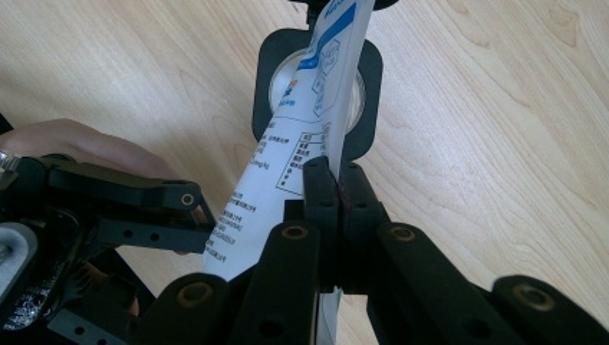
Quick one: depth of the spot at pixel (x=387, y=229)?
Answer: ~0.075 metres
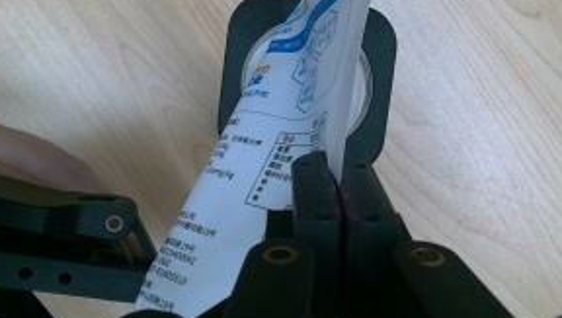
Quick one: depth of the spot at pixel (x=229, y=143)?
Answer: ~0.147 metres
